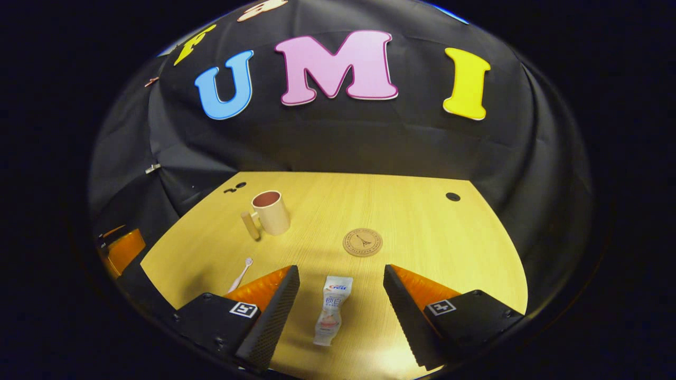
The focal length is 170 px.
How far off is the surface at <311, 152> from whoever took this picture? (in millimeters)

622 millimeters

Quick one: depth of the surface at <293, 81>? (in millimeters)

403 millimeters

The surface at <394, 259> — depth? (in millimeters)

317 millimeters

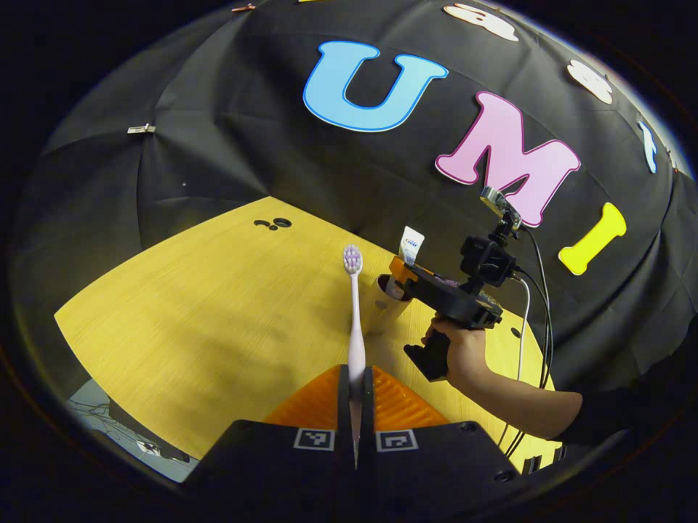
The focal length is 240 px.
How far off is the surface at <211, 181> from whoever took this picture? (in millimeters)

582 millimeters

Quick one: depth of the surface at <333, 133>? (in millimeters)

495 millimeters

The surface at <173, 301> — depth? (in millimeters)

278 millimeters

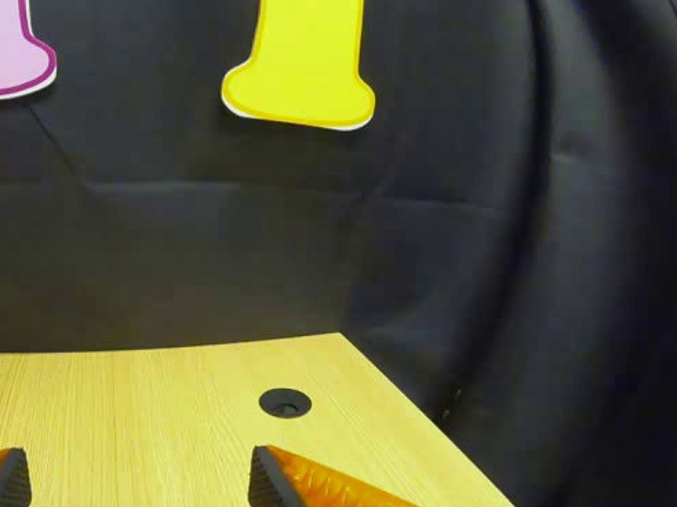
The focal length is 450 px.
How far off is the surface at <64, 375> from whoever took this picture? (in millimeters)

391 millimeters

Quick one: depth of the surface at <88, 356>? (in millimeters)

439 millimeters

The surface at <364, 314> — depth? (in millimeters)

598 millimeters

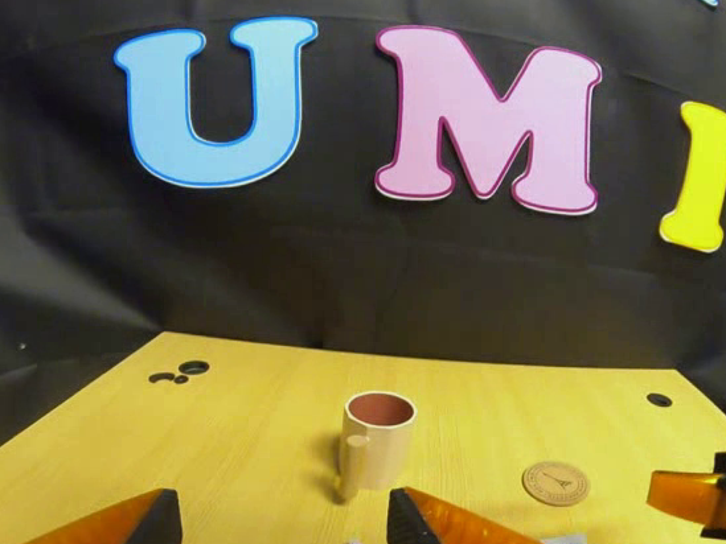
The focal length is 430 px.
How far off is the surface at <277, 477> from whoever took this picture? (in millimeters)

384 millimeters

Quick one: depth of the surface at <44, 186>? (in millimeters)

578 millimeters

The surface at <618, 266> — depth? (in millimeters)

615 millimeters

